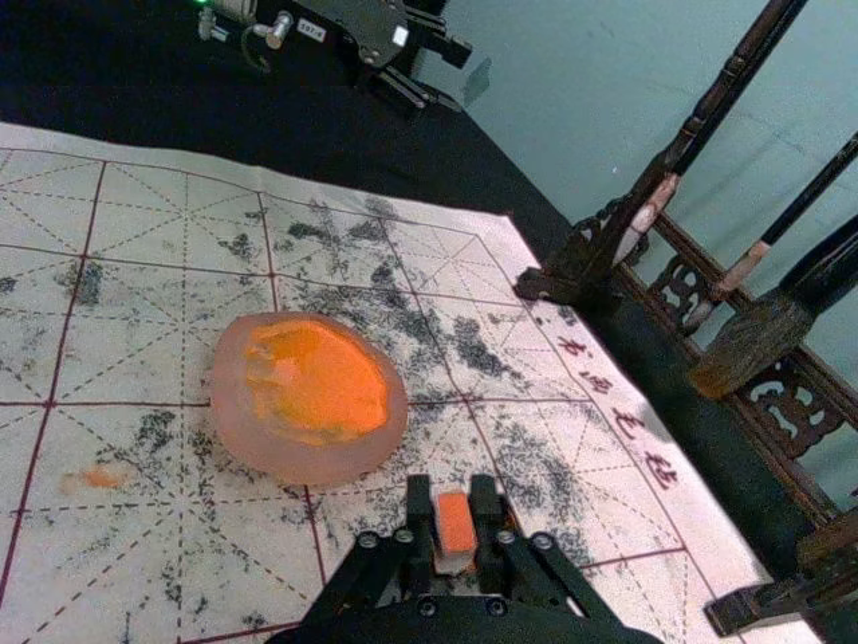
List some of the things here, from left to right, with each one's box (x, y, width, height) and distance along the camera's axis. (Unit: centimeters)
- white calligraphy felt mat: [0, 126, 765, 518]; 18.9 cm
- calligraphy brush: [605, 0, 202, 267]; 36.6 cm
- dark wooden brush stand: [614, 215, 244, 417]; 27.7 cm
- calligraphy brush: [689, 215, 169, 183]; 26.4 cm

